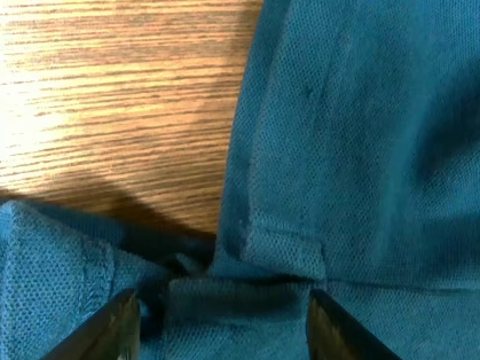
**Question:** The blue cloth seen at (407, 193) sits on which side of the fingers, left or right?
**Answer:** right

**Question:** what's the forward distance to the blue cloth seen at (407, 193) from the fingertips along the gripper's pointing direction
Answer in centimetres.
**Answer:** approx. 3.9 cm

